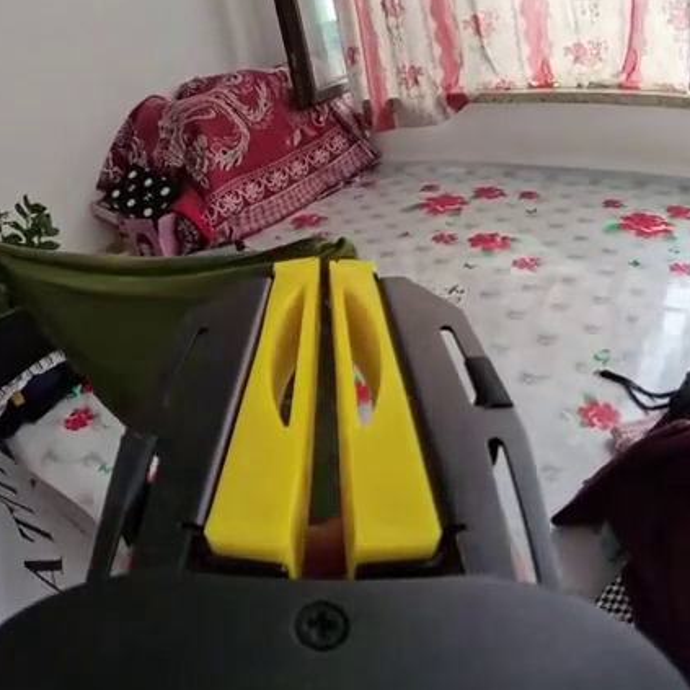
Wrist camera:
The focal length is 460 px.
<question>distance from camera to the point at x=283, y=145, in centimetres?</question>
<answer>Looks like 246.3 centimetres.</answer>
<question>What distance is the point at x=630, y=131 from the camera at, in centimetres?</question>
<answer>That's 203.4 centimetres.</answer>
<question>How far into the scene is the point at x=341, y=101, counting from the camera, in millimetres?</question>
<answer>Around 2704 millimetres.</answer>
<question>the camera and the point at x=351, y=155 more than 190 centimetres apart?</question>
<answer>Yes.</answer>
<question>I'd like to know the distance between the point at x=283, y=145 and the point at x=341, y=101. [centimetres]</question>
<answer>~59.8 centimetres</answer>
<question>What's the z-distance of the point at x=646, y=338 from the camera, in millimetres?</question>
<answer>The camera is 1264 millimetres from the point at x=646, y=338.</answer>
